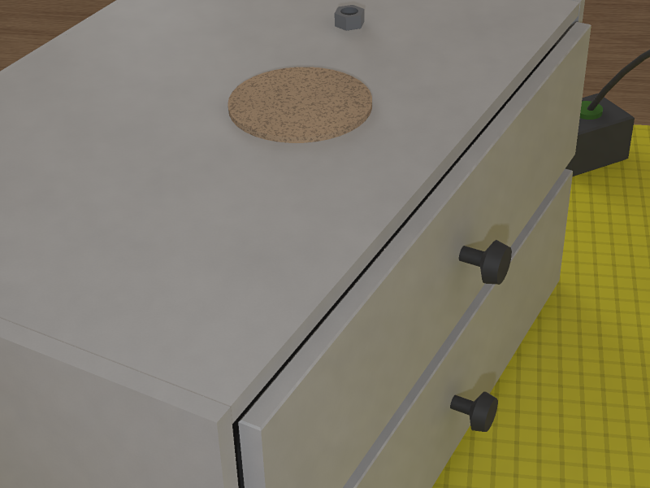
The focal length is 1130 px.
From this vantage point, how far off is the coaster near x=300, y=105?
The depth is 0.709 meters.
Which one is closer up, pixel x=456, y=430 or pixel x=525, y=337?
The closer one is pixel x=456, y=430.
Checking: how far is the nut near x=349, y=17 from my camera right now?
I'd say 0.798 meters.
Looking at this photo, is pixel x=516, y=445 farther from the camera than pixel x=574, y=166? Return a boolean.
False
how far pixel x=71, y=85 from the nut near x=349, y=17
My estimate is 0.199 meters.
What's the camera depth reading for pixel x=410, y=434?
Pixel x=410, y=434 sits about 0.709 meters away.
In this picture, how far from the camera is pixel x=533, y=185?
0.810 meters or so.
